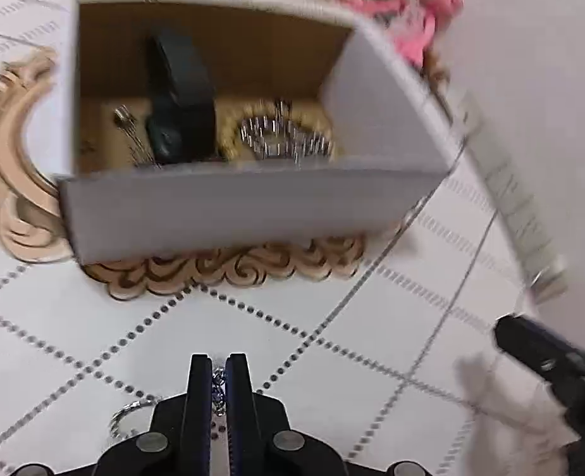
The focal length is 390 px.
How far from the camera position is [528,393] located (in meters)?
0.243

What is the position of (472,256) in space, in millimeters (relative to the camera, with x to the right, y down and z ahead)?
(139, 12, 275)

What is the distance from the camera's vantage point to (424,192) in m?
0.203

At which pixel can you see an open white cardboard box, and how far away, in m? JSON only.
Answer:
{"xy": [250, 207], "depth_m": 0.160}

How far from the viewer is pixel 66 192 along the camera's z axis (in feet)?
0.357

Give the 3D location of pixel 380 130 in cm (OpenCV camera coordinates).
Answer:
(5.6, -6.6, 23.0)

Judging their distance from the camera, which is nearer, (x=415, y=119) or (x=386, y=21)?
(x=415, y=119)

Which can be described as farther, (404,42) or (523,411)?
(404,42)

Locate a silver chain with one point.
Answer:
(217, 394)

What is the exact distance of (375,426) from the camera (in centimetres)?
18.3

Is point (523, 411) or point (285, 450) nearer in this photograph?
point (285, 450)

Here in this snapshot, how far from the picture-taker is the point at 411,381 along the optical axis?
0.204 m

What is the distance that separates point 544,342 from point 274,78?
0.740 ft

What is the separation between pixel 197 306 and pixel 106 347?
0.153 ft

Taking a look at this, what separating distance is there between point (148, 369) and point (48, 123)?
0.154 meters

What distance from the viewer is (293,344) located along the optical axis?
0.608 ft

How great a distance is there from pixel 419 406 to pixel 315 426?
2.68 inches

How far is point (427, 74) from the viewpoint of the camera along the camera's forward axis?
802mm

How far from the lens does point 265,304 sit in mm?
190
